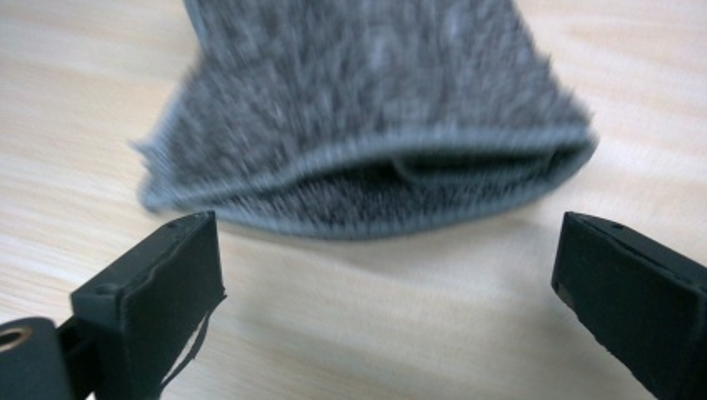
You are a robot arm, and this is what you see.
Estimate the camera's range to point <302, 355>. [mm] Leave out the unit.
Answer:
98
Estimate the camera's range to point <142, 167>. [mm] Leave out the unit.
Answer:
129
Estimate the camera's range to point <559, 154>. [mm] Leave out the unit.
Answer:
100
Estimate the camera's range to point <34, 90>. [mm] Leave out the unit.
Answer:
150
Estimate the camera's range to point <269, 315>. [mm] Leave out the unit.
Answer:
103
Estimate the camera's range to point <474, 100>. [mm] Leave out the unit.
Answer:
95
